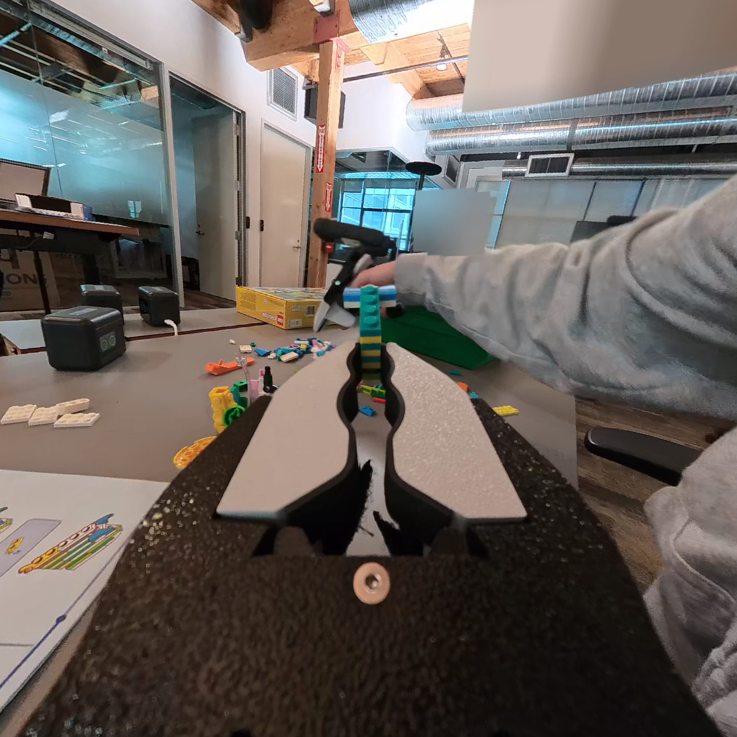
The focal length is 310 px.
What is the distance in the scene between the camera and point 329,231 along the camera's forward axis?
1.578ft

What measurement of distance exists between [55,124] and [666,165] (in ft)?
23.766

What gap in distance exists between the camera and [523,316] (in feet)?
1.125

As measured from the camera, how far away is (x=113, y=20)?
2.700 metres

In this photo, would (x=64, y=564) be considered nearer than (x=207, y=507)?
No

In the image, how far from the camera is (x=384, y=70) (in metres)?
3.896

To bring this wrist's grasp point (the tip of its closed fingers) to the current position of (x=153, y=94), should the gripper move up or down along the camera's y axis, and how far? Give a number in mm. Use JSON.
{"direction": "up", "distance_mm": 2784}

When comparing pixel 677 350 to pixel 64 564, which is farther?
pixel 677 350

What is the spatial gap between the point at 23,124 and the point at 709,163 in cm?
760.8

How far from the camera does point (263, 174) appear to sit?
4320mm

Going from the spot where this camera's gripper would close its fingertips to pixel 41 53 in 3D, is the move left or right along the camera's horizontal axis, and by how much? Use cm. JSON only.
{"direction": "left", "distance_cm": 264.5}

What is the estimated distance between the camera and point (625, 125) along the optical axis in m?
3.766

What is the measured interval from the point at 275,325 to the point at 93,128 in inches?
151.60

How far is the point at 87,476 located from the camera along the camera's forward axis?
20.7 centimetres

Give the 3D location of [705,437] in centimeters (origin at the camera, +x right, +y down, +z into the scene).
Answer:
(234.5, 48.2, 215.0)

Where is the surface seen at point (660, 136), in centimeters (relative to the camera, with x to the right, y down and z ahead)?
(355.9, -282.0, 376.5)

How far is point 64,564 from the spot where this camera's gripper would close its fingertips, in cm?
18.3

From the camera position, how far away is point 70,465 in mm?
214

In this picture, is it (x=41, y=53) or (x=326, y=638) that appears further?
(x=41, y=53)

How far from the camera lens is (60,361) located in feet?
1.106

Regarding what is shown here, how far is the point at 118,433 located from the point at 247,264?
4.764m

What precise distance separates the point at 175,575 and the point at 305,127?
19.535 ft

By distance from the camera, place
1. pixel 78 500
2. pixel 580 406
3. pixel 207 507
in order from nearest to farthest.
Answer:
pixel 207 507 < pixel 78 500 < pixel 580 406

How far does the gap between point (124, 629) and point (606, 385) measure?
36.6cm

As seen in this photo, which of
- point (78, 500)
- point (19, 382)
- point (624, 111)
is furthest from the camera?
point (624, 111)

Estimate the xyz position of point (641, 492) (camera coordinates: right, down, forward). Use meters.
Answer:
(1.301, 0.591, 1.471)

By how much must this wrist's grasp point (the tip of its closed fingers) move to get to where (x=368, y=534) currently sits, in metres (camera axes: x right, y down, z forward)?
(-0.001, 0.112, 0.048)
